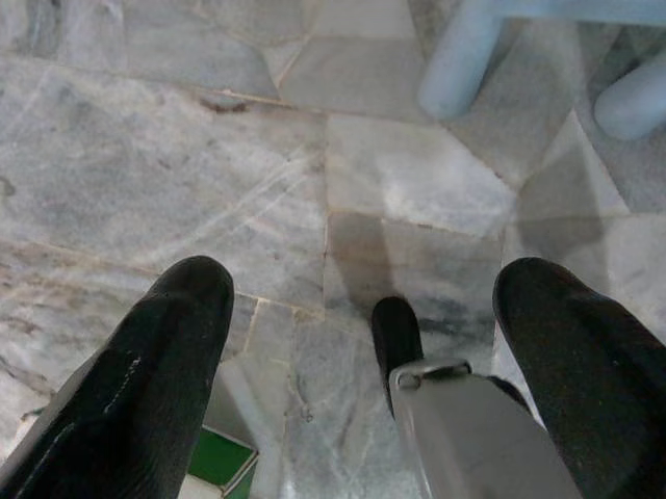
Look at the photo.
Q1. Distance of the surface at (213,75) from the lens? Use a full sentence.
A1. Looking through the camera, the surface at (213,75) is about 70.5 centimeters away.

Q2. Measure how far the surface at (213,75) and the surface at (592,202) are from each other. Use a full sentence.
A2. The distance separating the surface at (213,75) and the surface at (592,202) is roughly 63.2 centimeters.

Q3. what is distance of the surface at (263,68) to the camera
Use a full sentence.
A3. The z-distance from the camera to the surface at (263,68) is 69.5 centimeters.

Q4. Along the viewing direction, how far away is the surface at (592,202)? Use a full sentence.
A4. Measured from the camera, the surface at (592,202) is 63.8 centimeters away.

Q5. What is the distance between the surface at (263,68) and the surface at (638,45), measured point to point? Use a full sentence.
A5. Measured point to point, the surface at (263,68) and the surface at (638,45) are 57.3 centimeters apart.

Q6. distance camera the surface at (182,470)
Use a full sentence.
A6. The distance between the lens and the surface at (182,470) is 7.6 centimeters.

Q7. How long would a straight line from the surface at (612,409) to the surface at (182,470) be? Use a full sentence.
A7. The Euclidean distance from the surface at (612,409) to the surface at (182,470) measures 7.2 centimeters.

